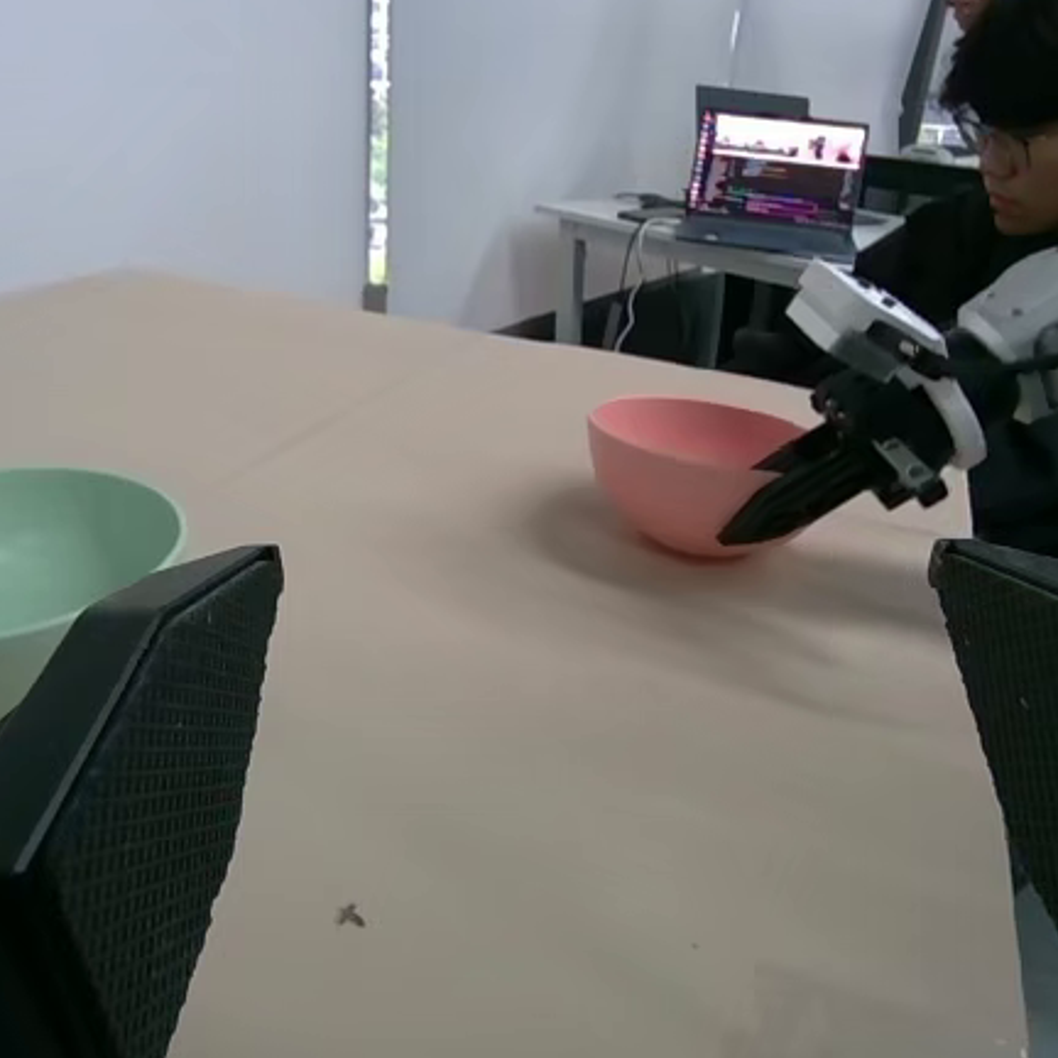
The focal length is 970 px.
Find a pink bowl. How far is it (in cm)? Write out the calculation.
Position in the image: (674, 461)
Opposite edges: (591, 450), (755, 491)
Apparent size = sqrt((755 - 591)**2 + (491 - 450)**2) = 169 px
True size ~ 8.1 cm
Depth = focal length * true size / apparent size = 970 * 8.1 / 169 = 46.5 cm
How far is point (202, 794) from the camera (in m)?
0.078
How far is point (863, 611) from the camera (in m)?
0.422
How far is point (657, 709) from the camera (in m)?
0.354
